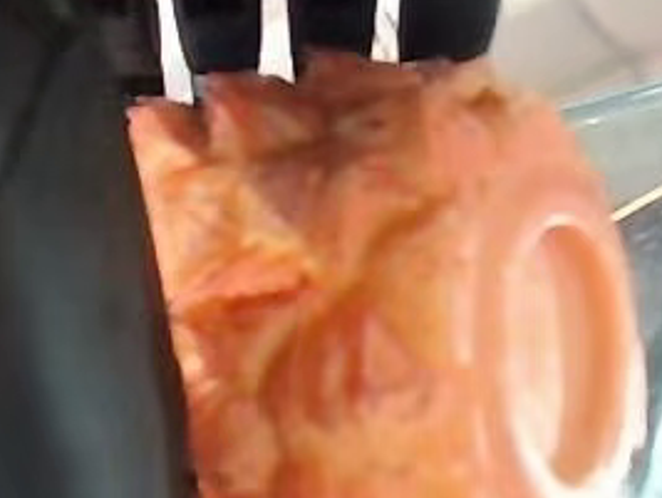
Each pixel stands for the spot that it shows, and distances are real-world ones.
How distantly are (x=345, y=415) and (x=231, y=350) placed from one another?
0.048ft

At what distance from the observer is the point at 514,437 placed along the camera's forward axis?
0.297 ft

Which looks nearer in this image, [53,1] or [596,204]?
[53,1]

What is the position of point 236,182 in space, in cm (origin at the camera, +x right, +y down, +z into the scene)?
(-1.3, -0.9, 9.6)

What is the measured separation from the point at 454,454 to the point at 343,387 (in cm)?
1.4

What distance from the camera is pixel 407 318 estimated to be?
86 millimetres

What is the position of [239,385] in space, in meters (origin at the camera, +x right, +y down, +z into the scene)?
(-0.011, 0.015, 0.086)

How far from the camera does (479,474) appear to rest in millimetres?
88

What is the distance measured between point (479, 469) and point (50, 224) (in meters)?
0.056

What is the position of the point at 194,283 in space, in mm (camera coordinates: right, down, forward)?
(-17, 4, 89)

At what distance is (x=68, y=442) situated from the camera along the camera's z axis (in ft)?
0.204

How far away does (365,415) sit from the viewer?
3.33 inches

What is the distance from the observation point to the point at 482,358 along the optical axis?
0.087m

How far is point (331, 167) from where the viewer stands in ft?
0.308

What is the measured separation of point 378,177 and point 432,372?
2.4 centimetres

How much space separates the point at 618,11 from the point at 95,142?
1.809 ft

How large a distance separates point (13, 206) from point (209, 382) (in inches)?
1.57

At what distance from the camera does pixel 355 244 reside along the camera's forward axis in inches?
3.48

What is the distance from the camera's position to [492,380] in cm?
8.8
